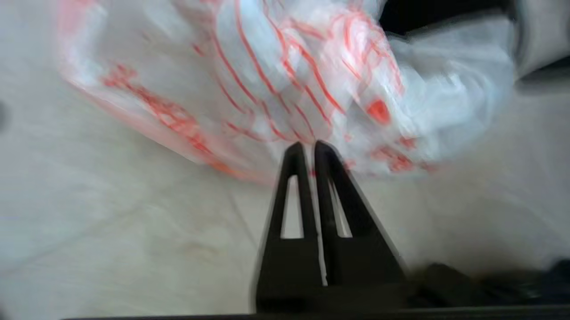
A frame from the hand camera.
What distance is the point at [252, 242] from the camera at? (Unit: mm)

about 450 millimeters

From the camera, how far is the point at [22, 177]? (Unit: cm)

about 37.0 centimeters

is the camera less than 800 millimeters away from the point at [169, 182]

yep

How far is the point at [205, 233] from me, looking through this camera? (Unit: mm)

about 425 millimeters

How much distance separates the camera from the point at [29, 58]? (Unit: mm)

about 376 millimeters

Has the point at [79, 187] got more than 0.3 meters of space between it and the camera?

yep

